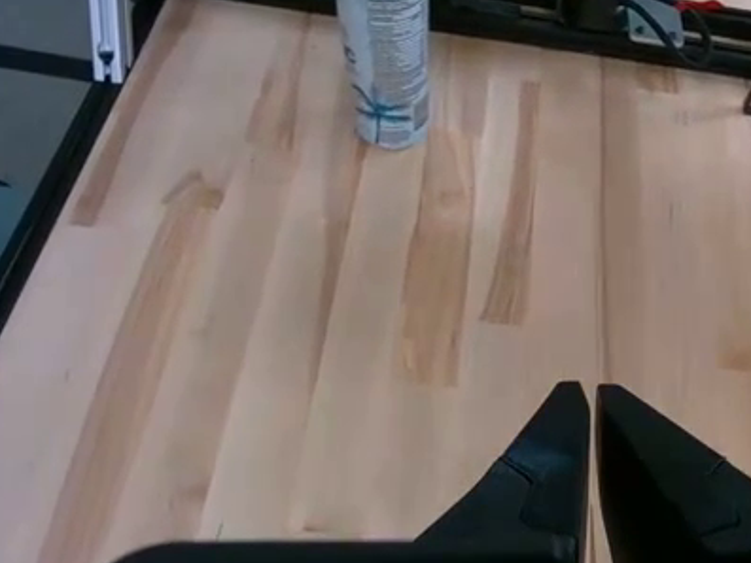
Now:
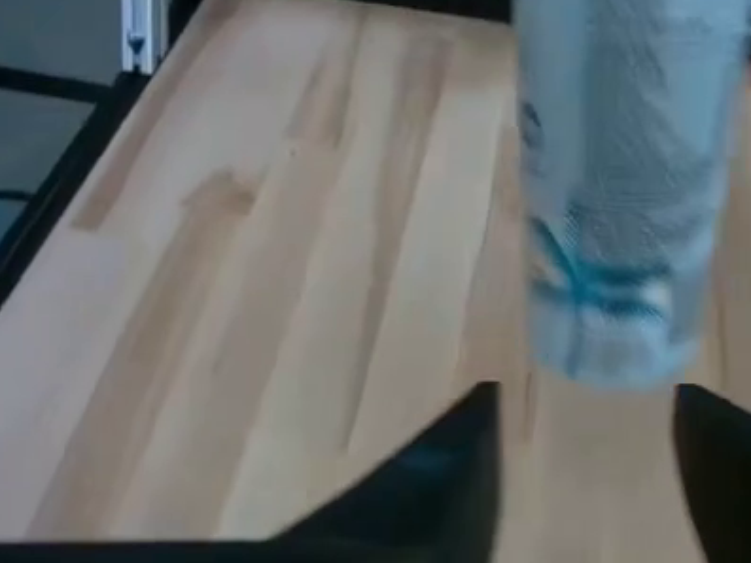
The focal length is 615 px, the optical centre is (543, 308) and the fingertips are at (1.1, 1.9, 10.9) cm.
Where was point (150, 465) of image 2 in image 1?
[159, 414]
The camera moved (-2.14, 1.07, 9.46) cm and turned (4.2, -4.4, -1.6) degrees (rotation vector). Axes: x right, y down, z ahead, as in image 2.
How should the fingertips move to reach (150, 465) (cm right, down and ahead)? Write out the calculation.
Match in image 1: (159, 414)
Lens distortion: small
Without the rotation = (159, 414) rotated by (-4.2, 4.4, 1.6) degrees = (214, 446)
Disparity in x = 214 − 150 = 64 px
Pixels from centre = 214 − 543 = -329 px
Depth = (focal length × move right − pixels from centre × move ahead) ÷ disparity = (615 × (-2.14) − (-329) × 9.46) ÷ 64 = (-1316.1 − (-3112.34)) ÷ 64 = 1796.24 ÷ 64 = 28.1 cm
Right of the camera ≈ -18.2 cm
Down from the camera ≈ 7.3 cm
Offset = (right, down, depth) − fingertips = (-18.2, 7.3, 28.1) − (1.1, 1.9, 10.9) = (-19.3, 5.4, 17.2) cm
Would the fingertips close on that exact spot? no
